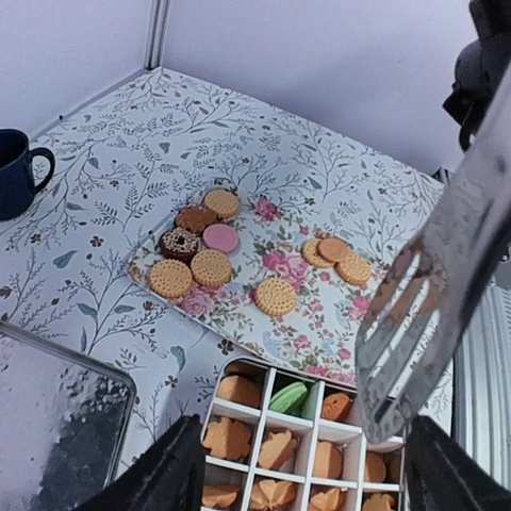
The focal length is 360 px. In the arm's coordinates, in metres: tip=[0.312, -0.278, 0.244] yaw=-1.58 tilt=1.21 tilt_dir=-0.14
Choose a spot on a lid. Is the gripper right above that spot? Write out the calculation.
Lid: at (49, 409)
Spot straight below the gripper: (221, 486)
Gap right in the image ~ -0.161 m
Gap up in the image ~ 0.039 m
Image right, in the arm's axes = (cos(yaw), sin(yaw)) = (cos(-1.58), sin(-1.58)) = (-0.009, -1.000)
Image up, in the arm's axes = (-sin(yaw), cos(yaw)) = (1.000, -0.009)
Move = gap right * image right + gap up * image up = -0.161 * (-0.009, -1.000) + 0.039 * (1.000, -0.009) = (0.040, 0.161) m
New position = tip + move = (0.312, -0.278) + (0.040, 0.161) = (0.352, -0.117) m
Length of the move = sqrt(0.040**2 + 0.161**2) = 0.166 m
Lined up (within 0.02 m)? 0.166 >= 0.02, so no
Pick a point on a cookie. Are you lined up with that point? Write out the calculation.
Cookie: at (170, 276)
Spot straight below the gripper: (221, 486)
Gap right in the image ~ -0.077 m
Gap up in the image ~ 0.207 m
Image right, in the arm's axes = (cos(yaw), sin(yaw)) = (cos(-1.58), sin(-1.58)) = (-0.009, -1.000)
Image up, in the arm's axes = (-sin(yaw), cos(yaw)) = (1.000, -0.009)
Move = gap right * image right + gap up * image up = -0.077 * (-0.009, -1.000) + 0.207 * (1.000, -0.009) = (0.208, 0.075) m
New position = tip + move = (0.312, -0.278) + (0.208, 0.075) = (0.520, -0.203) m
Length of the move = sqrt(0.208**2 + 0.075**2) = 0.221 m
Lined up (within 0.02 m)? 0.221 >= 0.02, so no
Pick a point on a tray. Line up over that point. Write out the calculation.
Tray: at (310, 430)
Spot straight below the gripper: (221, 486)
Gap right in the image ~ 0.071 m
Gap up in the image ~ 0.055 m
Image right, in the arm's axes = (cos(yaw), sin(yaw)) = (cos(-1.58), sin(-1.58)) = (-0.009, -1.000)
Image up, in the arm's axes = (-sin(yaw), cos(yaw)) = (1.000, -0.009)
Move = gap right * image right + gap up * image up = 0.071 * (-0.009, -1.000) + 0.055 * (1.000, -0.009) = (0.054, -0.071) m
New position = tip + move = (0.312, -0.278) + (0.054, -0.071) = (0.366, -0.349) m
Length of the move = sqrt(0.054**2 + (-0.071)**2) = 0.089 m
Lined up already (within 0.02 m)? 0.089 >= 0.02, so no
